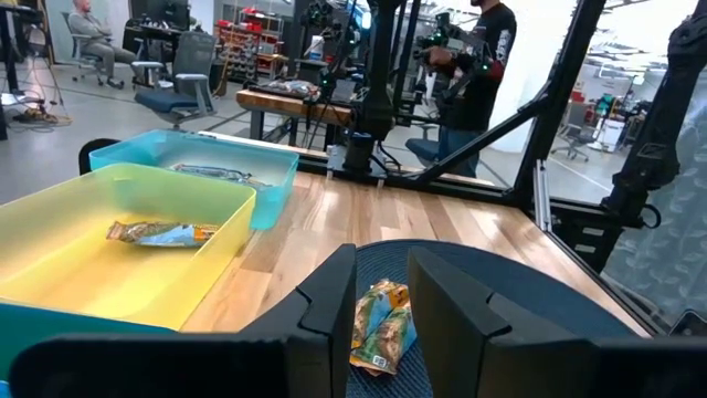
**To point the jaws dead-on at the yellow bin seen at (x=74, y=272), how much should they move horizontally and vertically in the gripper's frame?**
11.8 inches to the left / 5.4 inches down

